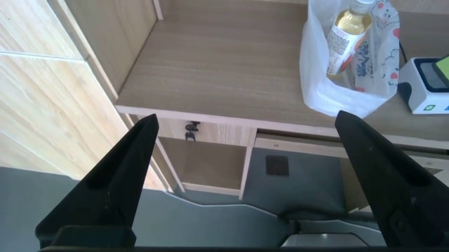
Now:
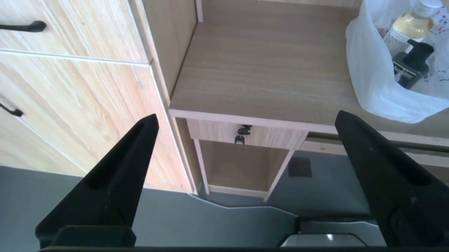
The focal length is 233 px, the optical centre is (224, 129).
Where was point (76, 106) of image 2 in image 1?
[29, 103]
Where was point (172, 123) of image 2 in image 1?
[127, 120]
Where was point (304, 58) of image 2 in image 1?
[258, 55]
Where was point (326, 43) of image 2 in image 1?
[283, 41]
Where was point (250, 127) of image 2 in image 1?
[198, 123]
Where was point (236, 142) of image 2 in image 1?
[187, 138]
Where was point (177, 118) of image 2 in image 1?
[130, 115]
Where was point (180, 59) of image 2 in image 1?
[132, 56]
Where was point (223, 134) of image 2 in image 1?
[176, 131]
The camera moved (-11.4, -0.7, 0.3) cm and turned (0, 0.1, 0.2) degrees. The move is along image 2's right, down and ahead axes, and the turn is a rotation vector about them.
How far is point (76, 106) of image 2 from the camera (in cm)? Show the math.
Match in image 1: (29, 103)
Lens distortion: small
Without the rotation = (29, 103) rotated by (0, -0.1, -0.2) degrees = (28, 104)
Disparity in x = 28 - 76 = -48 px
Pixels from centre = 28 - 224 = -196 px
Depth = (focal length * move right - pixels from centre * move ahead) / disparity = (233 * (-11.4) - (-196) * 0.3) / (-48) = (-2656.2 - (-58.8)) / (-48) = -2597.4 / (-48) = 54.1 cm
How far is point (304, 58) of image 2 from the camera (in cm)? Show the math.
Match in image 1: (258, 55)
Lens distortion: small
Without the rotation = (258, 55) rotated by (0, -0.1, -0.2) degrees = (257, 55)
Disparity in x = 257 - 304 = -47 px
Pixels from centre = 257 - 224 = 33 px
Depth = (focal length * move right - pixels from centre * move ahead) / disparity = (233 * (-11.4) - 33 * 0.3) / (-47) = (-2656.2 - 9.9) / (-47) = -2666.1 / (-47) = 56.7 cm
